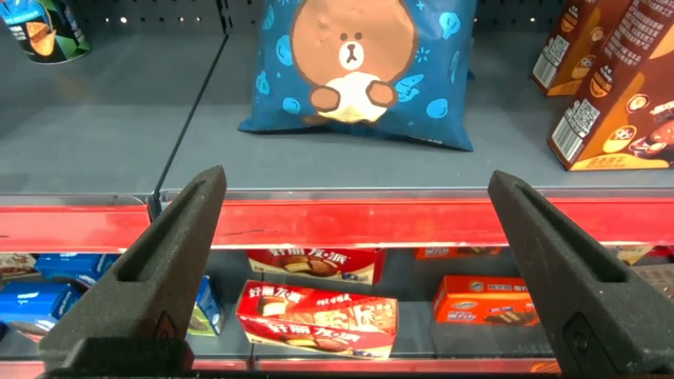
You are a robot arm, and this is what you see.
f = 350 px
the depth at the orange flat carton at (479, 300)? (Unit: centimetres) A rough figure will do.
Somewhere near 60 centimetres.
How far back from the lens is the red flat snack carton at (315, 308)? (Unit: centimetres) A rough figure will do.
The camera is 55 centimetres from the red flat snack carton at (315, 308).
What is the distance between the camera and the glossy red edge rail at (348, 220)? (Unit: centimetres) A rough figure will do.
29 centimetres, roughly.
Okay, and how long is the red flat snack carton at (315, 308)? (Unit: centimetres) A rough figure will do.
Probably 25 centimetres.
